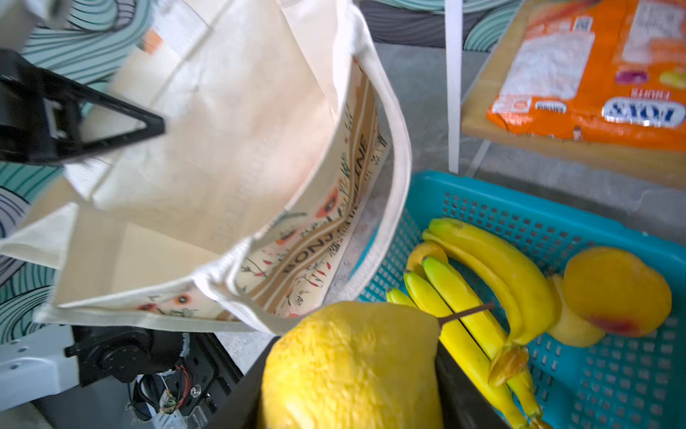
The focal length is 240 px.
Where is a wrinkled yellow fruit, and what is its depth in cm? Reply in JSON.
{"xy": [351, 373], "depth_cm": 6.0}
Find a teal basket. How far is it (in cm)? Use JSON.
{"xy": [613, 385], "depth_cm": 20.8}
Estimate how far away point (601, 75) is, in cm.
19.1
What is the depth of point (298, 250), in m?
0.215
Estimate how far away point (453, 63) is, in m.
0.190
